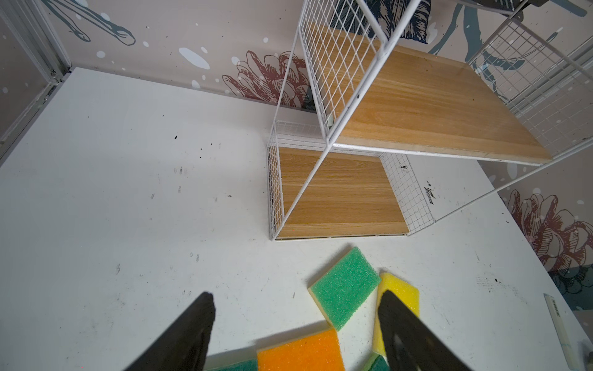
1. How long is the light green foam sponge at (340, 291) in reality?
That's around 11.7 cm.
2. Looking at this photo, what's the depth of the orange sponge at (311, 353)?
The camera is 28.6 cm from the orange sponge at (311, 353).
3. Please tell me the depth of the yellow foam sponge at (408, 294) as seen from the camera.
Estimated at 36.7 cm.
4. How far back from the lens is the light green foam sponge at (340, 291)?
I'd estimate 33.7 cm.
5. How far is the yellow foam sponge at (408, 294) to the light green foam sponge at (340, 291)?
13.1 cm
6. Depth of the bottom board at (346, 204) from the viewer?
43.5 cm.
